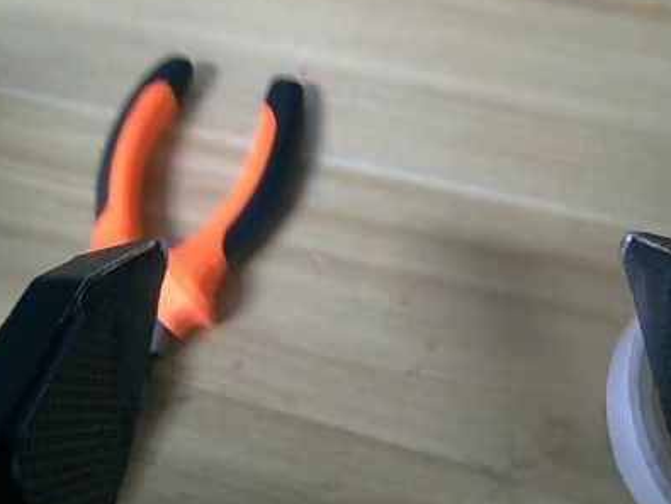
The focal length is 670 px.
[request] For this image, is the pliers near column 194, row 277 less than 5 in away from the camera? Yes or no?
[reply] No
[request] The surface at column 590, row 43 vs the surface at column 445, row 489: how much deeper into the scene is the first? [inches]
[reply] 2.4 in
[request] What distance separates the surface at column 495, row 389 from the camera? [inches]
[reply] 7.3 in
[request] What's the camera's distance to the surface at column 342, row 165? [inches]
[reply] 8.5 in
